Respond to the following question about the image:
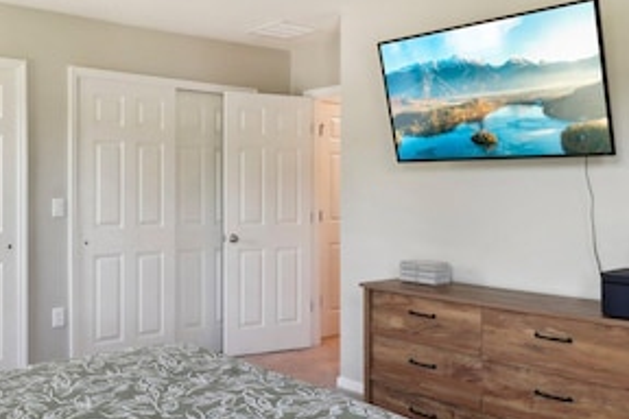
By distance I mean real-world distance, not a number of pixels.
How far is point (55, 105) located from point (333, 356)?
108 inches

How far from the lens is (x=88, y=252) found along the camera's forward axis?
4569 millimetres

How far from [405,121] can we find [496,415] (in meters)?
1.59

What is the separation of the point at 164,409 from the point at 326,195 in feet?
13.2

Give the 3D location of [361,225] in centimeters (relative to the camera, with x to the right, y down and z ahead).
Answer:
(28, 10, 436)

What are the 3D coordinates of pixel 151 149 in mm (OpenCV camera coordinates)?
(-1173, -430, 4856)

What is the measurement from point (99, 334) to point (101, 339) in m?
0.04

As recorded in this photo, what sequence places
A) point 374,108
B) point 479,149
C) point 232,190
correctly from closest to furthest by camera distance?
point 479,149 → point 374,108 → point 232,190

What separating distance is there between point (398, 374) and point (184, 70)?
2778mm

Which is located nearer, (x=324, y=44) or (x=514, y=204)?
(x=514, y=204)

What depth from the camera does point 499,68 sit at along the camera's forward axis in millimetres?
3374

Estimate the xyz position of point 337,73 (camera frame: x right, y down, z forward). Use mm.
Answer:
(163, -1055, 5350)

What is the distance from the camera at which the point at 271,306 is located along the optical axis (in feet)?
17.7

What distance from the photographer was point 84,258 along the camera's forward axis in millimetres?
4544

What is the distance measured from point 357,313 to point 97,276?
69.7 inches

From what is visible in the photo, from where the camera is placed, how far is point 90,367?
8.38 ft

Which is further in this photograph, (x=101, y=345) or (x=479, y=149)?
(x=101, y=345)

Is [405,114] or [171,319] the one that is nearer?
[405,114]

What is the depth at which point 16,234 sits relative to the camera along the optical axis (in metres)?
4.21

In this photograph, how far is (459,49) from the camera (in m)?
3.49

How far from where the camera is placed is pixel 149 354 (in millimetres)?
2742

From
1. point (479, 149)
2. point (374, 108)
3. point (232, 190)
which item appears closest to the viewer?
point (479, 149)

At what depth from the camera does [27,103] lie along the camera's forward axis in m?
4.25
